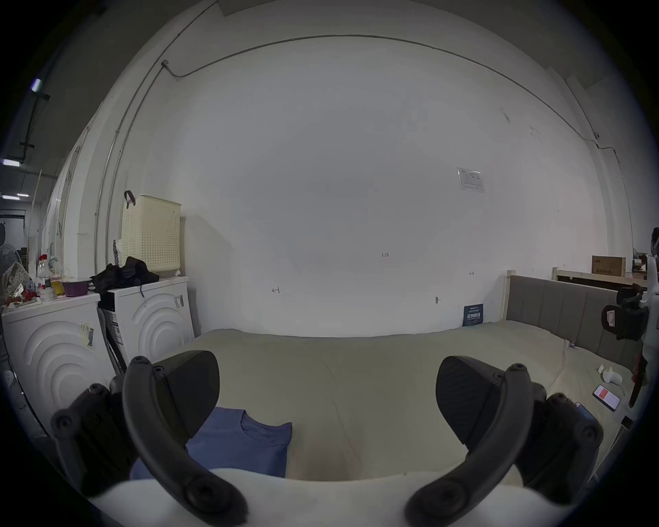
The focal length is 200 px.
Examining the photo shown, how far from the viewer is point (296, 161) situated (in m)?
1.090

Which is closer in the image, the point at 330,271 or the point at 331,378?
the point at 331,378

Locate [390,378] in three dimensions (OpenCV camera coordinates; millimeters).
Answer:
(226, 428, 629)

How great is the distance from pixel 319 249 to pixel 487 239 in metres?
1.151

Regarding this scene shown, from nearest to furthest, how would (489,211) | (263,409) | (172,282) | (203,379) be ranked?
(203,379) → (263,409) → (172,282) → (489,211)

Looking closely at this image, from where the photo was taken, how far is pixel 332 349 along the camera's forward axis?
912 mm

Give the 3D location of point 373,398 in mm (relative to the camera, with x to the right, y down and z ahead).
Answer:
(141, 433, 523)

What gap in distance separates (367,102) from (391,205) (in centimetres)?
80.1

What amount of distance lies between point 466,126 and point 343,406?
188.5 cm

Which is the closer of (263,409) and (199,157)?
(263,409)

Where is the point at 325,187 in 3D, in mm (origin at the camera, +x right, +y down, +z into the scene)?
(-23, -452, 1091)

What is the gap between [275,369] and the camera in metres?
0.709

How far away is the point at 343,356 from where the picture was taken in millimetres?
836

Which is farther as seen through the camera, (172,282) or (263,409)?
(172,282)

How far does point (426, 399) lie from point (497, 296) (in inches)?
43.15

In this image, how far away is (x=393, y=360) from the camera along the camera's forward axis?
76.8cm

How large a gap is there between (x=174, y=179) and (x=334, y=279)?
1491 millimetres

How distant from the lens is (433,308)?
1.090 m

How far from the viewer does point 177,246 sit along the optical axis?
1057mm

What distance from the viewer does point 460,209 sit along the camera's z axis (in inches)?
41.54

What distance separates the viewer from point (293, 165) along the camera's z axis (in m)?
1.092

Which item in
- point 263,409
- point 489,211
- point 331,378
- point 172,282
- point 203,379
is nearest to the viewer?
point 203,379

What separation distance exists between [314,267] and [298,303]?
241 mm
